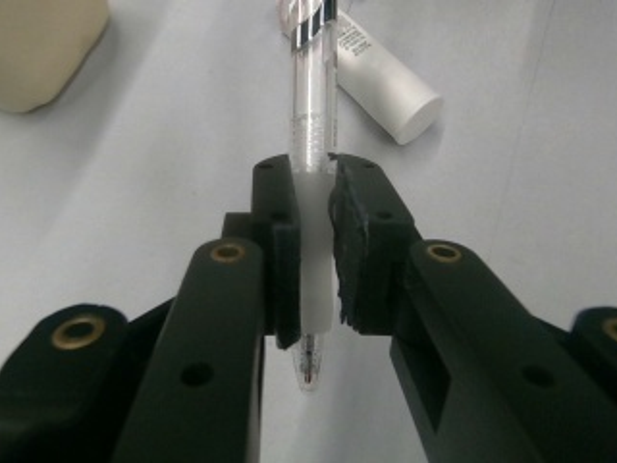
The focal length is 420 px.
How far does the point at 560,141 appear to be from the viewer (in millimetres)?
182

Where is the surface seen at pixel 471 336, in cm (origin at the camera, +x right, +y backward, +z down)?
(2.4, -6.2, 1.5)

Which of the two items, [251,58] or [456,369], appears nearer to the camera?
[456,369]

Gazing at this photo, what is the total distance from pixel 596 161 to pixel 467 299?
0.148 metres

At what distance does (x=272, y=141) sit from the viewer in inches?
7.51

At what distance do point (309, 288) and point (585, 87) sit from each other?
0.551 ft

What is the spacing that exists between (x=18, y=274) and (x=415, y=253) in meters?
0.180

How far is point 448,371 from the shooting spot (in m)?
0.072

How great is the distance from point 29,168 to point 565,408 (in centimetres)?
22.5

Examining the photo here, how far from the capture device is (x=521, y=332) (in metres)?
0.064

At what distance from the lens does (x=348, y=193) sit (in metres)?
0.095

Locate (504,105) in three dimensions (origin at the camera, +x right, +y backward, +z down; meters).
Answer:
(0.086, -0.189, -0.056)

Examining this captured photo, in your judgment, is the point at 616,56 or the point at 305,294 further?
the point at 616,56

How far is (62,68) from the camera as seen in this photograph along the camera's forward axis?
7.66 inches

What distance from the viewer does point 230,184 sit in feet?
0.608

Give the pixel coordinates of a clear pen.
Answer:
[313, 116]

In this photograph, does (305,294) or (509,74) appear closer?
(305,294)

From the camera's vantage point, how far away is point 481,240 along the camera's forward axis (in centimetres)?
17.1
